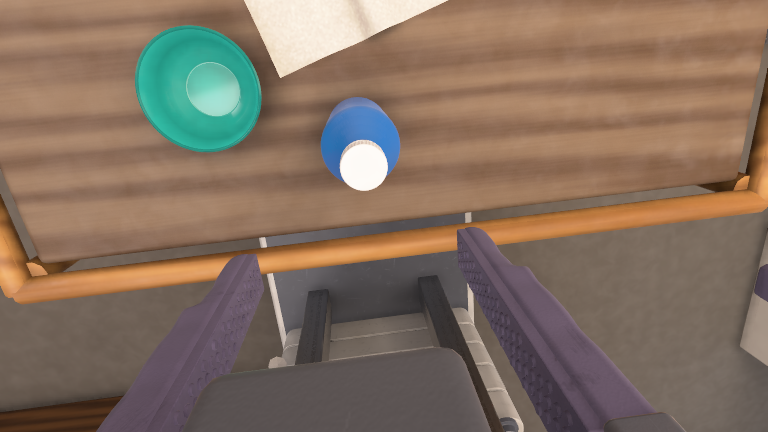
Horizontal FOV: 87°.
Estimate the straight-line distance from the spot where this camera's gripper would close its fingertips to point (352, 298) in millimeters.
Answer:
975

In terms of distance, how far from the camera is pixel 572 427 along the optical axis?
0.079 meters

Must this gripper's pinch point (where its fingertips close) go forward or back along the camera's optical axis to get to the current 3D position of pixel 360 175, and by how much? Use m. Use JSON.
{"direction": "forward", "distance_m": 0.120}

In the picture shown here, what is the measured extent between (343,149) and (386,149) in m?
0.036

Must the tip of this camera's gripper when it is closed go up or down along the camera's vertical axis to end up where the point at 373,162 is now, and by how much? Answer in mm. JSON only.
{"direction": "up", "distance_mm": 55}

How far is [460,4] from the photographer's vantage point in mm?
456

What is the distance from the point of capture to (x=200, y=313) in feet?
0.400

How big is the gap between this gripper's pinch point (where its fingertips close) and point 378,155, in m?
0.131

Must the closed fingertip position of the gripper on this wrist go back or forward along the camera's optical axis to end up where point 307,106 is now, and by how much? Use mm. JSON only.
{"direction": "forward", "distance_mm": 312}

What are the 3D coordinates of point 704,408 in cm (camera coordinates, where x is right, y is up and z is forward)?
(132.1, -79.4, 167.4)

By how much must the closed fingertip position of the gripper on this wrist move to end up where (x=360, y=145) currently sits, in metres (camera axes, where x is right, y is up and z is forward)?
(-0.006, 0.067, 0.113)

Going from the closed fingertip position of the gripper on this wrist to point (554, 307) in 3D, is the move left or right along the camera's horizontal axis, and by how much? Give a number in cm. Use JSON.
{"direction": "right", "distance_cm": 5.5}

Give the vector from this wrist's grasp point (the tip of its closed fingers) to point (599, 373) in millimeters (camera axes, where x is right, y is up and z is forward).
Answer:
(55, -15, -83)

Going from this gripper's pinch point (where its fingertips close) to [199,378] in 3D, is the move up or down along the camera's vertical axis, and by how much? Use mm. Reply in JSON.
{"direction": "down", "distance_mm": 23}

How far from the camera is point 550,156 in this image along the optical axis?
0.524 m

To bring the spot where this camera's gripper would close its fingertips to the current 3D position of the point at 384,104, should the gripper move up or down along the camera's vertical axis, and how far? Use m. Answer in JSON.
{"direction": "up", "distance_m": 0.151}

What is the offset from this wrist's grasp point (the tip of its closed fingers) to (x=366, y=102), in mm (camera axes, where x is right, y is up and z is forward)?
(-7, 131, 236)

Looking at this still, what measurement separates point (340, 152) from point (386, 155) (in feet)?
0.123

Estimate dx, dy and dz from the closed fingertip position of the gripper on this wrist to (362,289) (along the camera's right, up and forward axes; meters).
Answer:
(-0.049, -0.183, 0.942)

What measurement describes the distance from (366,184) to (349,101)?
0.542ft
